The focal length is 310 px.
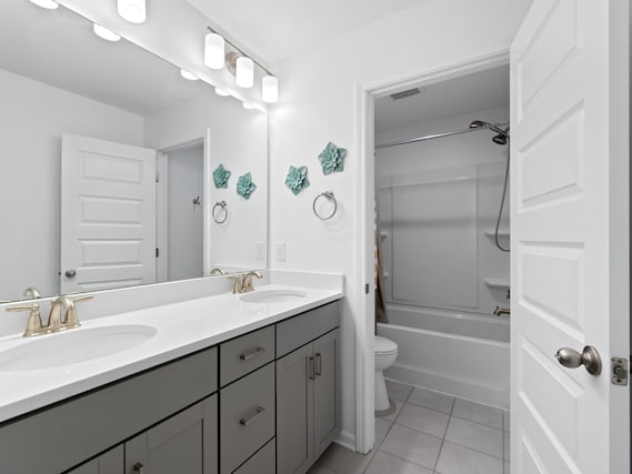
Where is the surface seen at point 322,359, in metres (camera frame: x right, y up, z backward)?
(0.03, -0.62, -1.57)

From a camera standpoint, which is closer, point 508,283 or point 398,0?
point 398,0

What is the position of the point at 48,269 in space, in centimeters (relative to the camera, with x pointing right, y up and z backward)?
(-98, -12, -108)

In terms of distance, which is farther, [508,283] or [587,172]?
[508,283]

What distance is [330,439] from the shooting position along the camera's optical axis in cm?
164

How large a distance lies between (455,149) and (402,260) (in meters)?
1.22

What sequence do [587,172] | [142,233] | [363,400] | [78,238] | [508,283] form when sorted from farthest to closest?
[508,283]
[363,400]
[142,233]
[78,238]
[587,172]

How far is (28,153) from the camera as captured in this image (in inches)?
40.3

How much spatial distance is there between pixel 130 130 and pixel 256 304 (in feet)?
3.18

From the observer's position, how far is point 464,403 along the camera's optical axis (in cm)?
222

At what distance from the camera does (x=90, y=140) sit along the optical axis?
1.20 meters

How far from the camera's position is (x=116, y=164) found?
1.29m

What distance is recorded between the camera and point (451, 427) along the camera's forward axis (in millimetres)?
1934

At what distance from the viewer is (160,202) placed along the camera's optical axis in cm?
148

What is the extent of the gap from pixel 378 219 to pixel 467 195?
867mm

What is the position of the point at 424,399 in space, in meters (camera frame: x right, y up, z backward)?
(0.79, -1.18, -2.29)

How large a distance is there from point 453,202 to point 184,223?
8.30 feet

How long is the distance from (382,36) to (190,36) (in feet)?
3.31

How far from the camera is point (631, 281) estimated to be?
96cm

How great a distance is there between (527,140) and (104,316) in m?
1.71

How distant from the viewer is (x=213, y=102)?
1.75 metres

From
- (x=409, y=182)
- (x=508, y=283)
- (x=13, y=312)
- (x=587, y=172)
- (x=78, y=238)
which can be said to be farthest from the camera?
(x=409, y=182)

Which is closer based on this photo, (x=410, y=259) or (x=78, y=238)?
(x=78, y=238)
